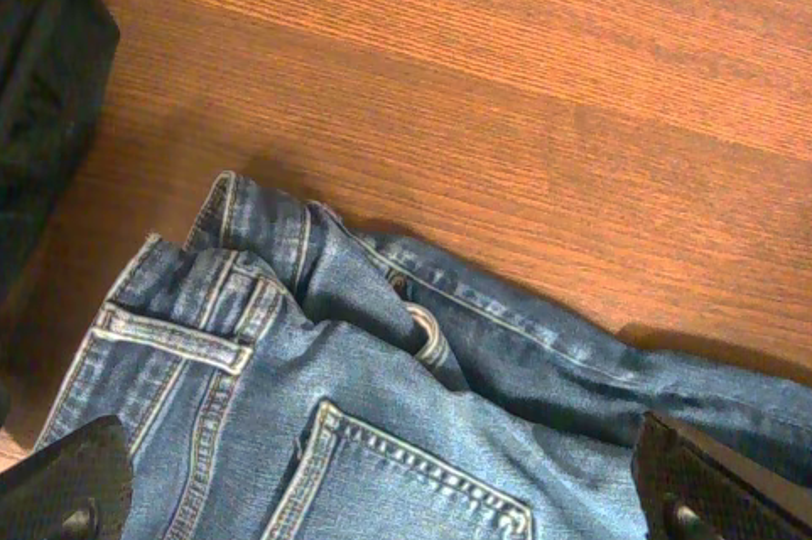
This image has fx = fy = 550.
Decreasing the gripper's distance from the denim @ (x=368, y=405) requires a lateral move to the left.
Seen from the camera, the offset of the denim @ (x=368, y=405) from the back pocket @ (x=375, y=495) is 0.3 centimetres to the left, 4.2 centimetres up and 0.2 centimetres forward.
